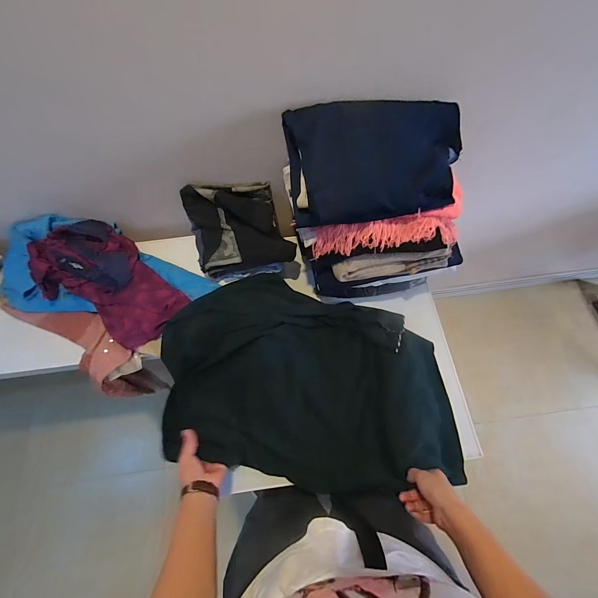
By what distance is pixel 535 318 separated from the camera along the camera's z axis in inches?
61.46

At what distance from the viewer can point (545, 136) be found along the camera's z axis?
1.390 meters

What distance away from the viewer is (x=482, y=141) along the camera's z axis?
61.65 inches

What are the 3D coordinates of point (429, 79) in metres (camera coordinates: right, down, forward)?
(0.657, -1.103, 1.524)

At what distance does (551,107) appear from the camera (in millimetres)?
1338

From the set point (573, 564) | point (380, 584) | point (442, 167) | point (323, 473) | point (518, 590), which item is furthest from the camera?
point (573, 564)

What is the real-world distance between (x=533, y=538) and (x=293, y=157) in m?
1.683

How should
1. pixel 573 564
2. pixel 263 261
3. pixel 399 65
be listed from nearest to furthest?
pixel 263 261, pixel 573 564, pixel 399 65

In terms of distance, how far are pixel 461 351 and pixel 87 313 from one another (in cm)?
153.0

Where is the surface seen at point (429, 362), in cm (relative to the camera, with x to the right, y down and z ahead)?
(30.8, 14.9, 71.5)

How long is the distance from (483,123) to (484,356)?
116.6 cm

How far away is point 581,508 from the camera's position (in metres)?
1.207

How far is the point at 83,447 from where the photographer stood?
1504 mm

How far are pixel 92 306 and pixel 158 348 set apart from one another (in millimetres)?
201

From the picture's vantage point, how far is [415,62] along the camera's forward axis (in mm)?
1525

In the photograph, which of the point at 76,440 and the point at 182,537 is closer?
the point at 182,537

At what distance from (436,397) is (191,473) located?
52.9 centimetres

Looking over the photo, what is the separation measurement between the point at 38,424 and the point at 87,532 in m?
0.570

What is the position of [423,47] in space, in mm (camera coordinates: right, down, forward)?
(621, -1253, 1510)

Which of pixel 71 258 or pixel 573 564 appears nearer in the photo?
pixel 71 258

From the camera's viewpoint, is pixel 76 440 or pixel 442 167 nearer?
pixel 442 167

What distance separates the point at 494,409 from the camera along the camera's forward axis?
4.450 feet

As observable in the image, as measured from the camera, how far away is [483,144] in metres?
1.568
